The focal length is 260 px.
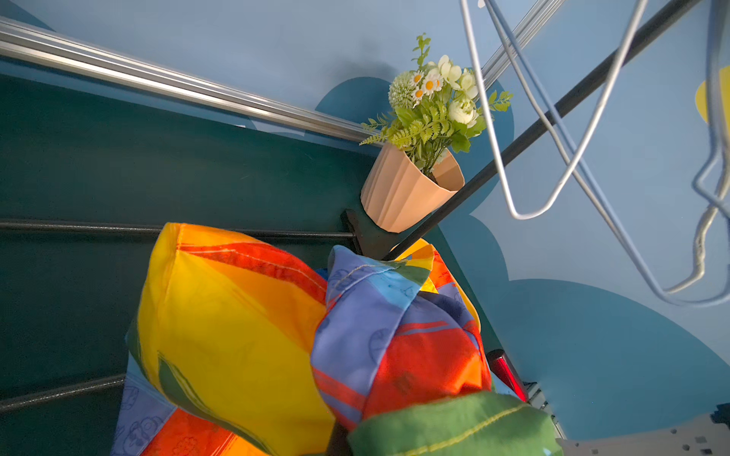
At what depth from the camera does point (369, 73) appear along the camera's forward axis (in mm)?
575

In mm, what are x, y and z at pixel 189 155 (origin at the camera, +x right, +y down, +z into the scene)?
(-291, -144, 438)

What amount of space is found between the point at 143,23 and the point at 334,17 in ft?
0.97

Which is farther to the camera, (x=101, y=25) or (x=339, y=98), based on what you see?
(x=339, y=98)

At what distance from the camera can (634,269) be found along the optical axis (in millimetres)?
505

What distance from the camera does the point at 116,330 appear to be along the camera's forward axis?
29.0cm

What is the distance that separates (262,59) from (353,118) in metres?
0.25

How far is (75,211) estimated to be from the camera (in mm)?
320

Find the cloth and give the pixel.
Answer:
(244, 335)

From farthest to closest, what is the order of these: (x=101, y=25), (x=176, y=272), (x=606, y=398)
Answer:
(x=606, y=398) → (x=101, y=25) → (x=176, y=272)

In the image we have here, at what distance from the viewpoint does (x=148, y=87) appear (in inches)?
16.24

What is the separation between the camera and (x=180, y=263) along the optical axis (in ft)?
0.40

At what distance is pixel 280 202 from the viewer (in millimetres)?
494

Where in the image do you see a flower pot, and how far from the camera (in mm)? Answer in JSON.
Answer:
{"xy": [407, 192], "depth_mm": 521}

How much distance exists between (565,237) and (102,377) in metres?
0.81

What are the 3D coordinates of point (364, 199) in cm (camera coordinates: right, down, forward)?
(1.0, -10.2, 61.1)

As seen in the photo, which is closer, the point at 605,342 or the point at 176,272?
the point at 176,272

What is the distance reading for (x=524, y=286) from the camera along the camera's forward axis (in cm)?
65.1

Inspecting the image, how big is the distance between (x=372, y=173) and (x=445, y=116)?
200mm
